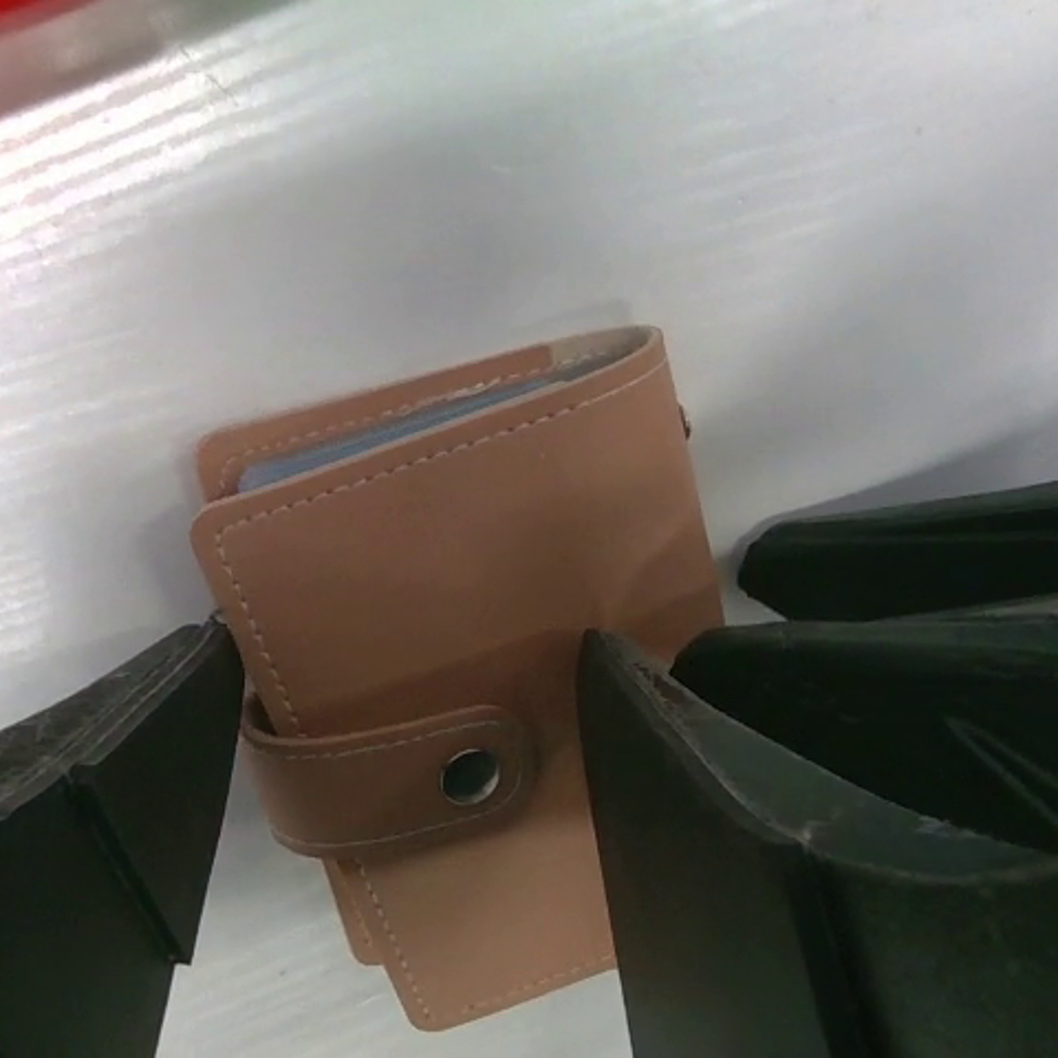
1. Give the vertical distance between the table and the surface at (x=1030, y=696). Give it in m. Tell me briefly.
It's 0.066 metres up.
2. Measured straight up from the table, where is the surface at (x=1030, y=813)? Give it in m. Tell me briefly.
It's 0.067 metres up.
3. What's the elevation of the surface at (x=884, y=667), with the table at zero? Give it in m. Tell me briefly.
It's 0.055 metres up.
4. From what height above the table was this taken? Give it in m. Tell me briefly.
The camera is at 0.148 metres.
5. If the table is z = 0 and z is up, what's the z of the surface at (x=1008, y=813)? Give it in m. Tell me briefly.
Its height is 0.065 metres.
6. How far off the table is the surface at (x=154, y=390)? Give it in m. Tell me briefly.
It's 0.000 metres up.
